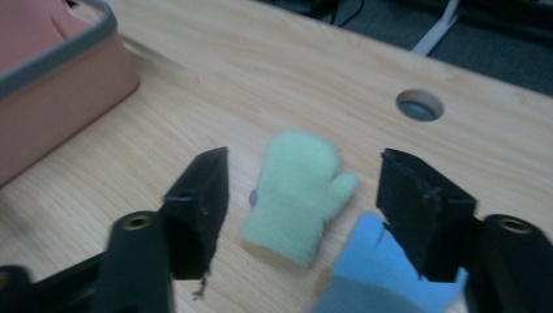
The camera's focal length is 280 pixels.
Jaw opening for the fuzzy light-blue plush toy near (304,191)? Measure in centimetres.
6.9 centimetres
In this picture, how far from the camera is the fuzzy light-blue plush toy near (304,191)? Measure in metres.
0.231 metres
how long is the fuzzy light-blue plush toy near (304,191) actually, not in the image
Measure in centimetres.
10.2 centimetres
